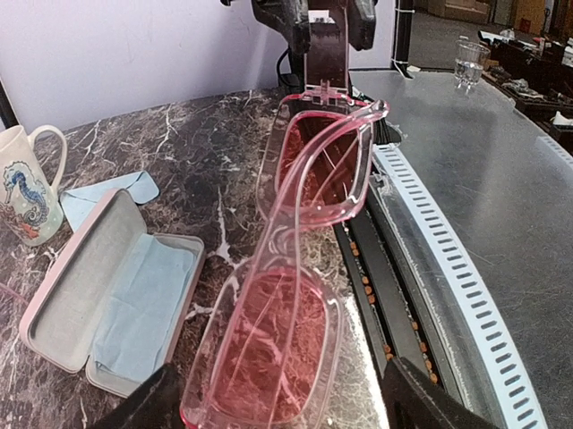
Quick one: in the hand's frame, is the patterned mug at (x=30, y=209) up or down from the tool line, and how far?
down: 23 mm
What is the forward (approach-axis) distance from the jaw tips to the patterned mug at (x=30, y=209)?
202 mm
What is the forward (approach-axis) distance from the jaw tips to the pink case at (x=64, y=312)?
77 mm
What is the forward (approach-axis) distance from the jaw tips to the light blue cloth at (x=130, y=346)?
95 mm
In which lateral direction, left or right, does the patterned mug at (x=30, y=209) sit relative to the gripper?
left
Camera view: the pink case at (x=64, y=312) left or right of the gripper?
left
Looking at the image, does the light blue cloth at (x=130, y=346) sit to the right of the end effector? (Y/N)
N
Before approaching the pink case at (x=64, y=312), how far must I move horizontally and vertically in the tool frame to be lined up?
left: 165 mm, down: 56 mm
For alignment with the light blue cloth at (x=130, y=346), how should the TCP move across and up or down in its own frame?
left: 128 mm, down: 104 mm
